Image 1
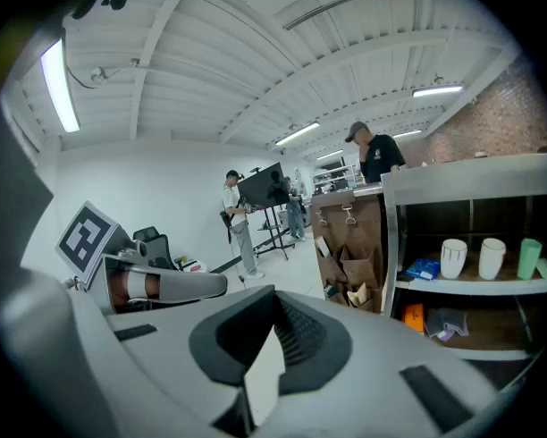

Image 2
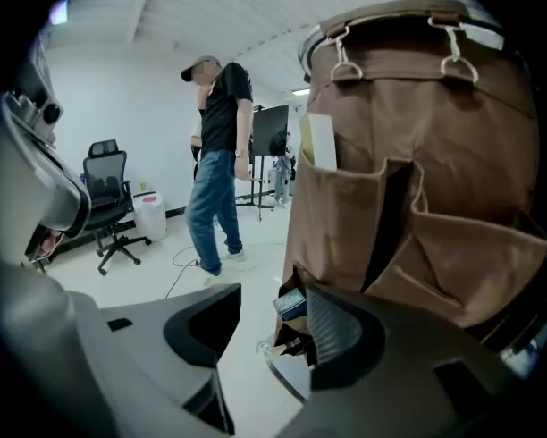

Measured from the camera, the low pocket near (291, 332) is 1.0 ft away.
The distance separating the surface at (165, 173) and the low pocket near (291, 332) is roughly 7.8 ft.
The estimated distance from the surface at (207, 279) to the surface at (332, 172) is 3.7 ft.
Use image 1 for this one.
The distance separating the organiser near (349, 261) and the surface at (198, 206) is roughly 8.5 ft.
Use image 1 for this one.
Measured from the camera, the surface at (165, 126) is 5.7 ft away.
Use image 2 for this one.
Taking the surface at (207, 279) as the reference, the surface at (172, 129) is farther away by 2.0 ft.
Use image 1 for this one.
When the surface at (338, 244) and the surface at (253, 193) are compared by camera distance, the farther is the surface at (253, 193).
